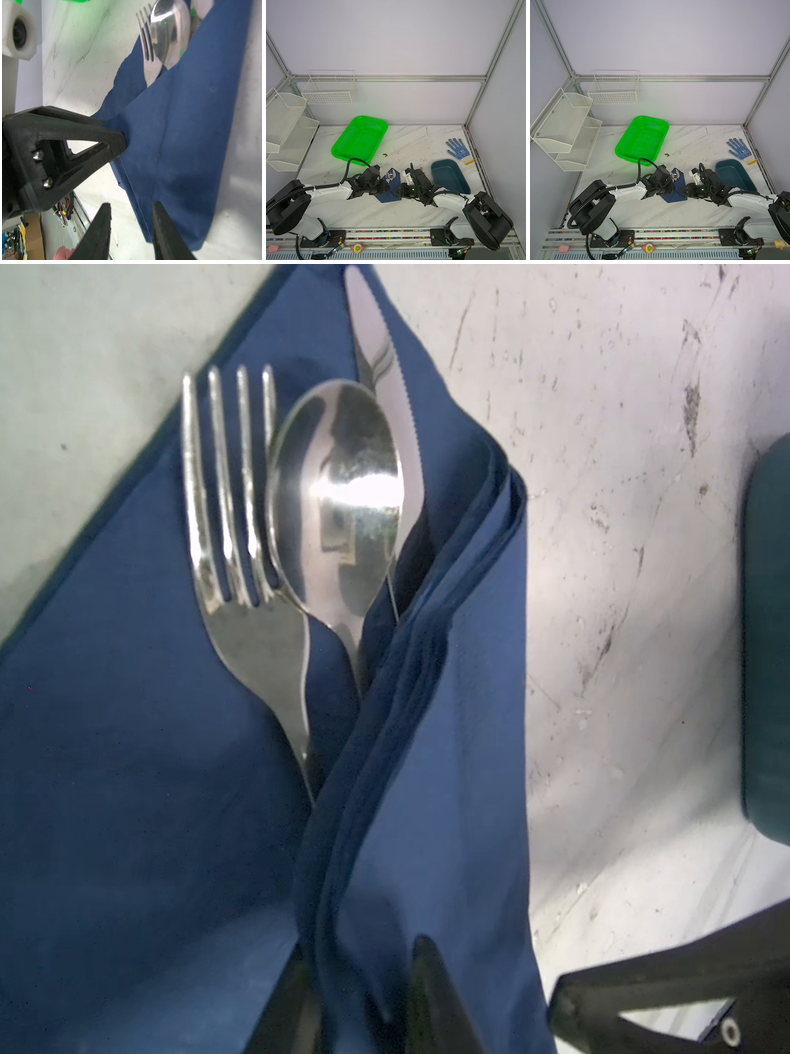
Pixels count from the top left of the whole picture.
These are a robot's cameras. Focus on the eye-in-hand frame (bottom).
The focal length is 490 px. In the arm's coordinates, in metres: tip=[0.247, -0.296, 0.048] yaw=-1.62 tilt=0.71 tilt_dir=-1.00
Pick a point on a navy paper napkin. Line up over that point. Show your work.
Navy paper napkin: pixel (65, 823)
Spot straight below the gripper: (365, 970)
Error right in the picture ≈ -0.046 m
Error up in the picture ≈ 0.029 m
Picture right, in the arm's axes = (cos(yaw), sin(yaw)) = (cos(-1.62), sin(-1.62)) = (-0.049, -0.999)
Picture up, in the arm's axes = (-sin(yaw), cos(yaw)) = (0.999, -0.049)
Move = error right · picture right + error up · picture up = -0.046 · (-0.049, -0.999) + 0.029 · (0.999, -0.049) = (0.031, 0.045) m
Goal = tip + move = (0.247, -0.296) + (0.031, 0.045) = (0.278, -0.251) m
Length of the move = √(0.031² + 0.045²) = 0.055 m
Lined up before the move (within 0.02 m)? 0.055 ≥ 0.02, so no
